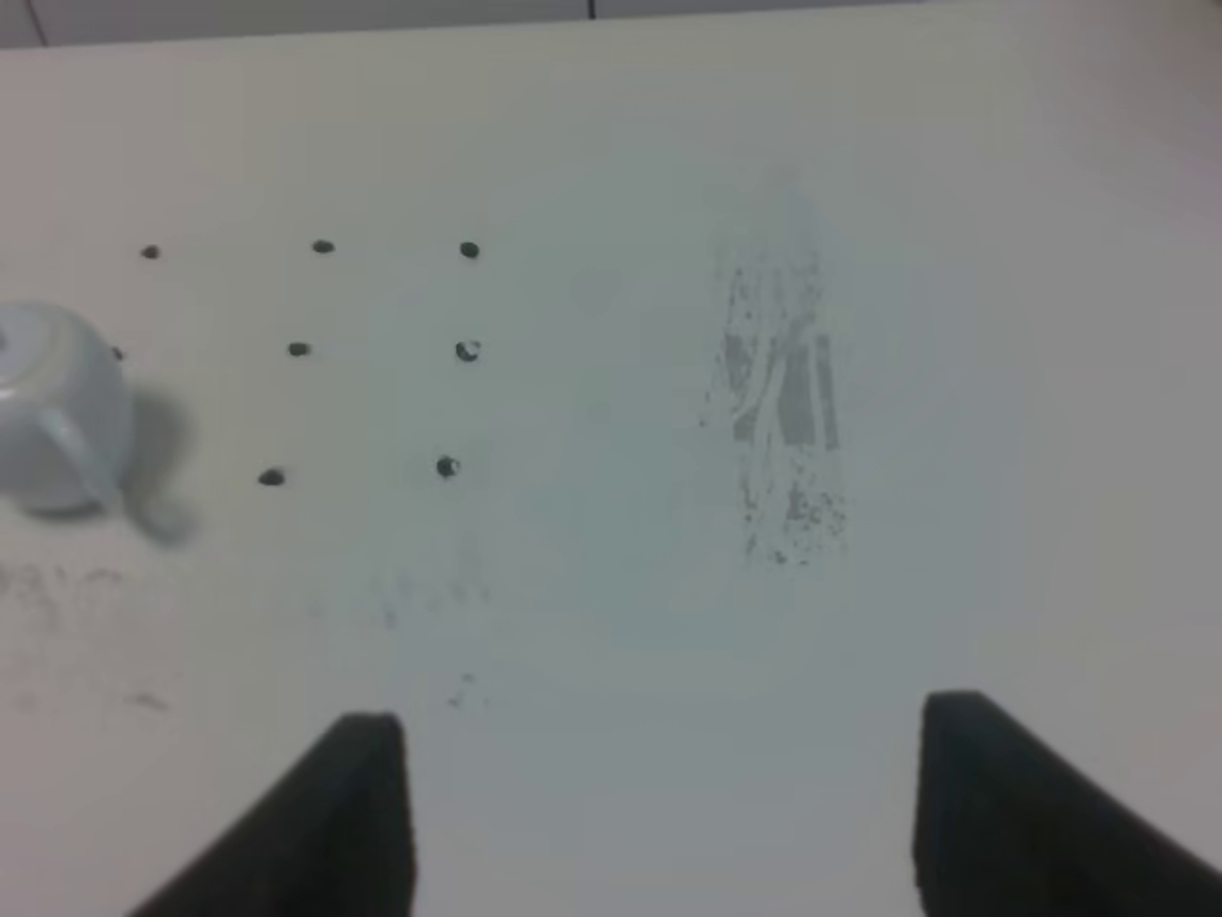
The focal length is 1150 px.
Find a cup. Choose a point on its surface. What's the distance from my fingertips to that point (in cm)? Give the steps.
Where the fingertips would meet: at (652, 761), depth ≈ 12.0 cm
Cup: at (65, 400), depth ≈ 42.7 cm
Forward = object depth − fingertip depth = 42.7 − 12.0 = 30.7 cm
Right of the fingertips ≈ -20.4 cm
Down from the fingertips ≈ -5.5 cm
Straight-line distance = √(forward² + right² + down²) = √(30.7² + (-20.4)² + (-5.5)²) = 37.3 cm
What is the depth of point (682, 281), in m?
0.537
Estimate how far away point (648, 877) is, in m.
0.363
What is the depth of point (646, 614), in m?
0.423
